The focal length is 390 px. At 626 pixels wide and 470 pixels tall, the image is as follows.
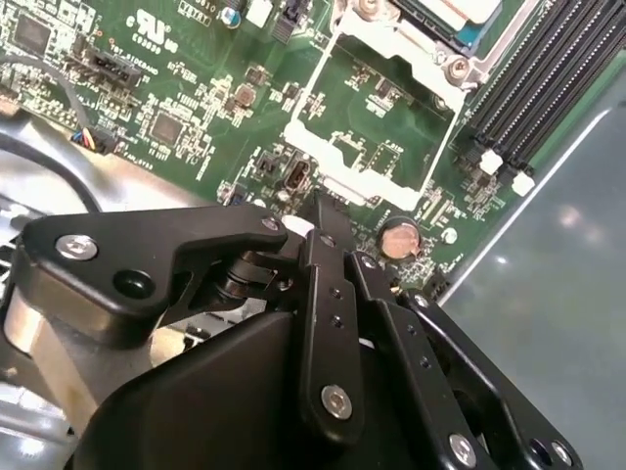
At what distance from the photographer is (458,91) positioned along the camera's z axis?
16.5 cm

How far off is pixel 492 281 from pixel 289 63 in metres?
0.144

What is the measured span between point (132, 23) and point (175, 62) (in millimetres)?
20

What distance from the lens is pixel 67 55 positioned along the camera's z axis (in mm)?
154

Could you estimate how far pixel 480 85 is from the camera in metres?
0.169

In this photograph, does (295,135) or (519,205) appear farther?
(519,205)

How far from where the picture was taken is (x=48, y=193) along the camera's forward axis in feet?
0.633

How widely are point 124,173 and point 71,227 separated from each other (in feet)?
0.430

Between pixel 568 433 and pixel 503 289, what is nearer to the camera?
pixel 503 289

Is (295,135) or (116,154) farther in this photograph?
(116,154)

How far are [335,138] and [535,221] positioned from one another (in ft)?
0.338

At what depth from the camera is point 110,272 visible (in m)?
0.066

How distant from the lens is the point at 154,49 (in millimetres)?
156

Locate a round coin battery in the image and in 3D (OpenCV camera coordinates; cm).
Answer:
(397, 238), at (4.3, 0.2, 19.4)

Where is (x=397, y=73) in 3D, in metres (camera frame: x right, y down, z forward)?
(0.037, -0.070, 0.167)

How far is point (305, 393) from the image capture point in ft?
0.208

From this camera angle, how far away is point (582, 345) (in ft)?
0.749

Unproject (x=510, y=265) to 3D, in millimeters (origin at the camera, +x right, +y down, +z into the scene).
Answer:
(99, 16, 192)
